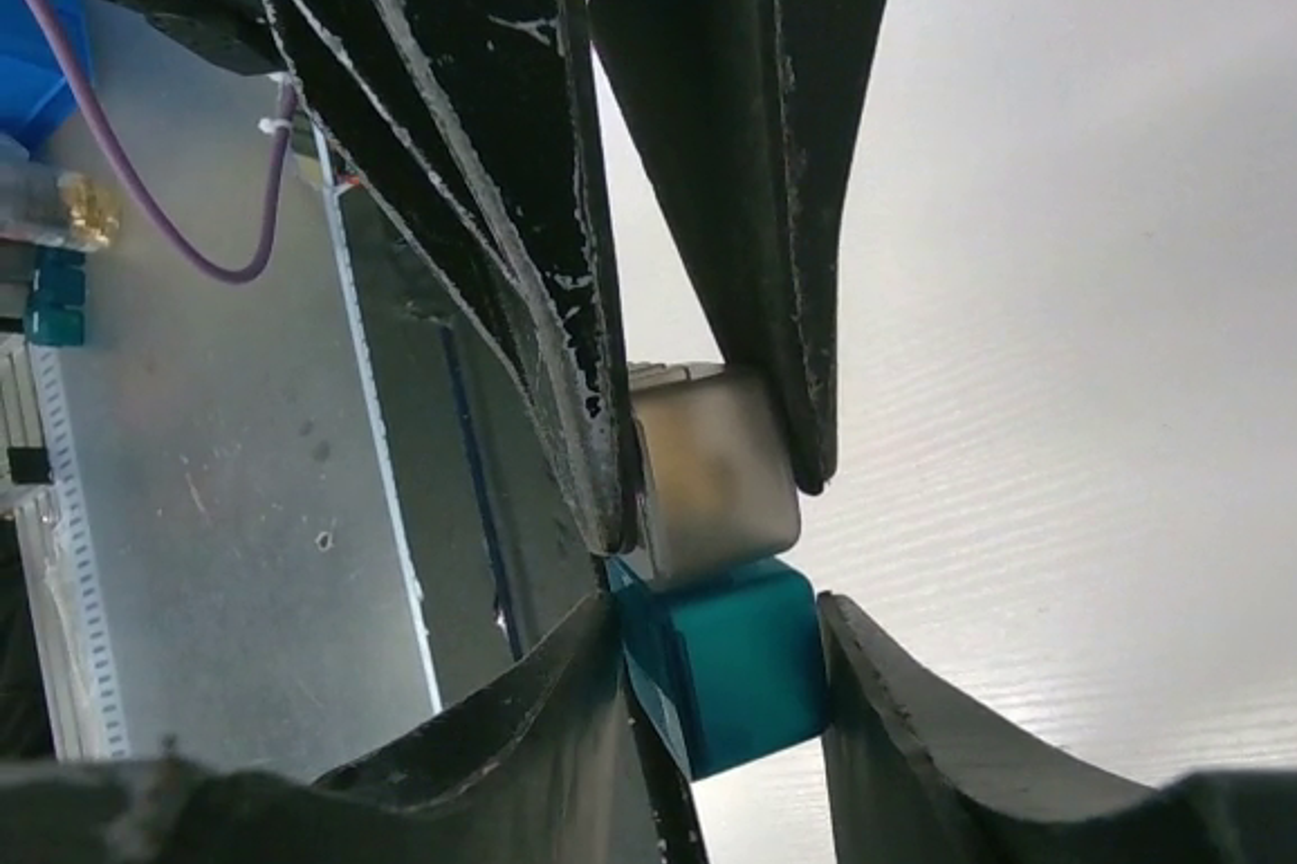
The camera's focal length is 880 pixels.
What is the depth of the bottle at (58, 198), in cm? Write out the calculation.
Physical size ≈ 5.1 cm
Edges: (50, 246), (63, 171)
Apparent size = √((63 − 50)² + (246 − 171)²) = 76 px
Depth = focal length × physical size ÷ apparent size = 880 × 5.1 ÷ 76 = 59.1 cm
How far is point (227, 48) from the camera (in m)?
0.358
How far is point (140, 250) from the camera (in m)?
0.588
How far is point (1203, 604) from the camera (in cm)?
27.7
